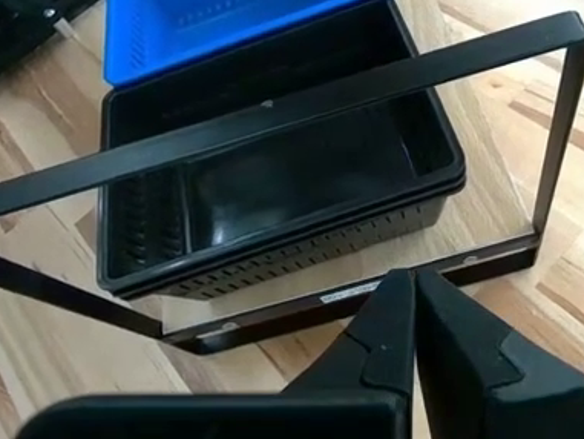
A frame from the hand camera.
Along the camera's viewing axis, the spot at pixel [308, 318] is 284 millimeters out.
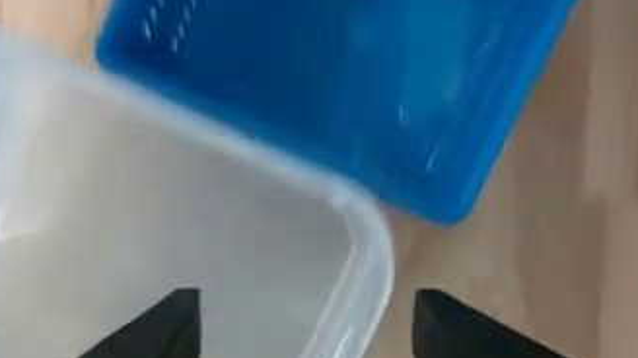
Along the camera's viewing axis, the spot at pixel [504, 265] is 339 millimeters out.
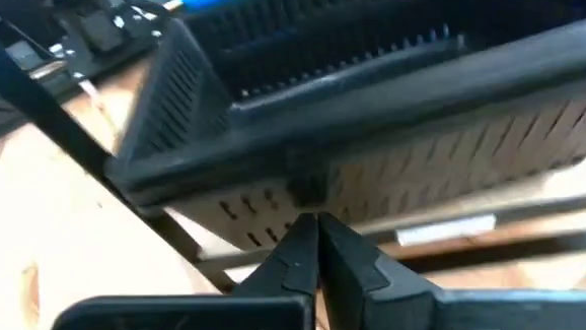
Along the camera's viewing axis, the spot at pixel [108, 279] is 203 millimeters out.
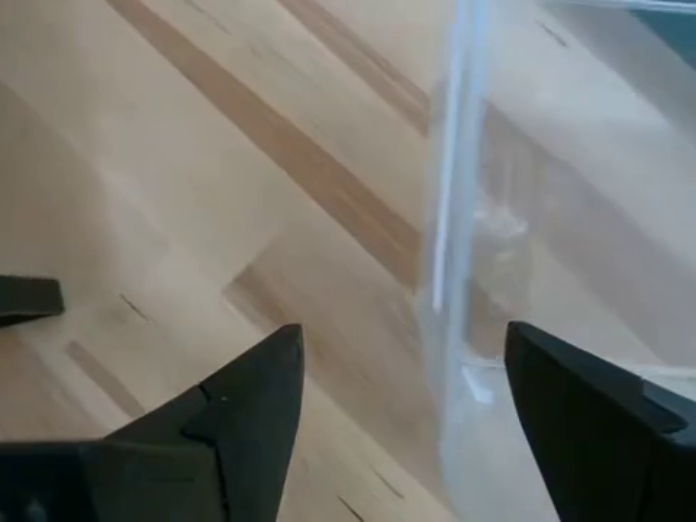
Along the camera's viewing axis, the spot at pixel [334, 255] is 161 millimeters out.
